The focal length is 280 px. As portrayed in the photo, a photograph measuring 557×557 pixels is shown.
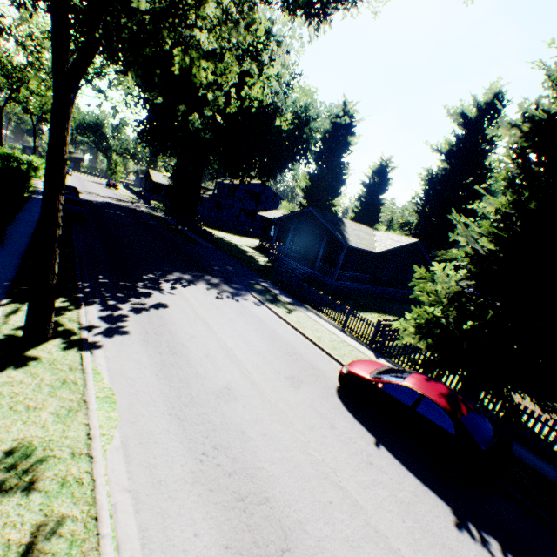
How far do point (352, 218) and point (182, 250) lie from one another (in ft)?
90.6

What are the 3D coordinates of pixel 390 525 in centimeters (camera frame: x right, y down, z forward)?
(224, 495, 559)

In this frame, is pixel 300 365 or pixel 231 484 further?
pixel 300 365

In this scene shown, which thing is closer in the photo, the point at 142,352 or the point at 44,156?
the point at 142,352

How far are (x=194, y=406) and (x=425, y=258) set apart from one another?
106 ft

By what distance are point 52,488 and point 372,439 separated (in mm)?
7271

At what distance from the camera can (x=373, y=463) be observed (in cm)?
703

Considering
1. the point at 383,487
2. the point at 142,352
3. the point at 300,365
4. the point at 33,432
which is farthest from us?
the point at 300,365

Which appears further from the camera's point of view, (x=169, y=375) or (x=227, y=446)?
(x=169, y=375)

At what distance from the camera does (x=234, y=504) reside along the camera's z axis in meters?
5.13

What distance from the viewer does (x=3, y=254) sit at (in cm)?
1252

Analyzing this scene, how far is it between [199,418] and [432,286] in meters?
8.74

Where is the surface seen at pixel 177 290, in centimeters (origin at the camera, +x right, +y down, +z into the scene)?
(-530, 62, 1469)

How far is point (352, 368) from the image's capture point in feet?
31.8

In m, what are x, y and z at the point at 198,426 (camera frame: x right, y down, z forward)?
(-1.88, 3.51, 6.59)

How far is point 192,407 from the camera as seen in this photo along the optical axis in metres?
7.11

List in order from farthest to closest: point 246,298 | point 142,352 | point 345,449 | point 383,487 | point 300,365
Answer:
point 246,298
point 300,365
point 142,352
point 345,449
point 383,487

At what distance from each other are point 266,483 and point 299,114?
119 ft

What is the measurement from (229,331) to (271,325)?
8.58 feet

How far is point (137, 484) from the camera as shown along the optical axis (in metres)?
5.00

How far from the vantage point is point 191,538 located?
445cm

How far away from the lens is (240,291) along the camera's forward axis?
687 inches

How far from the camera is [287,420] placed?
7.62 meters
